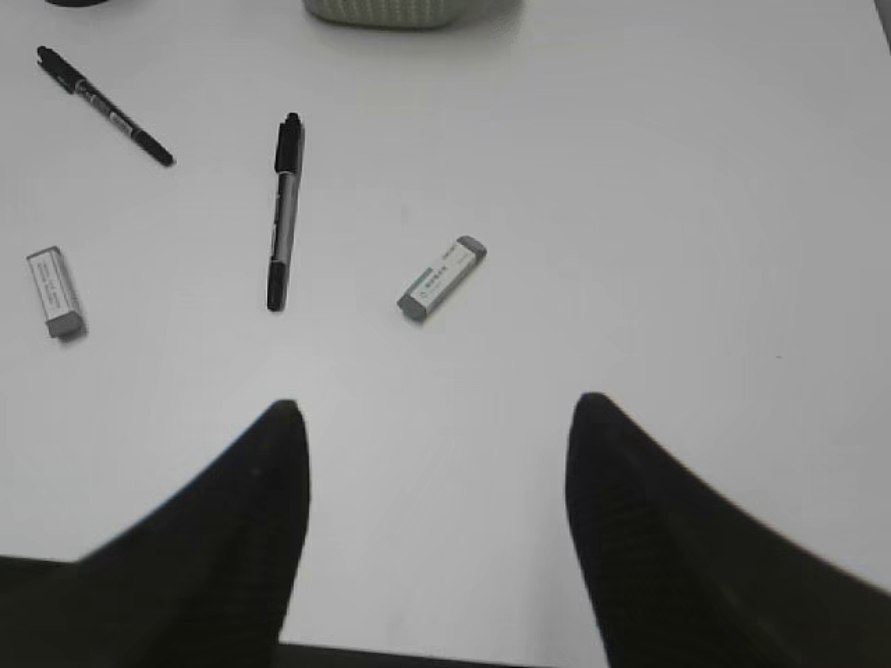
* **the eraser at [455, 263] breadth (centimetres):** 1.9
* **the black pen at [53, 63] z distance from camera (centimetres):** 45.6
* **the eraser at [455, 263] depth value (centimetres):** 38.1
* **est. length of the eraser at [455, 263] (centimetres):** 6.1
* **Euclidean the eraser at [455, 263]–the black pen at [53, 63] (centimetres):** 30.8
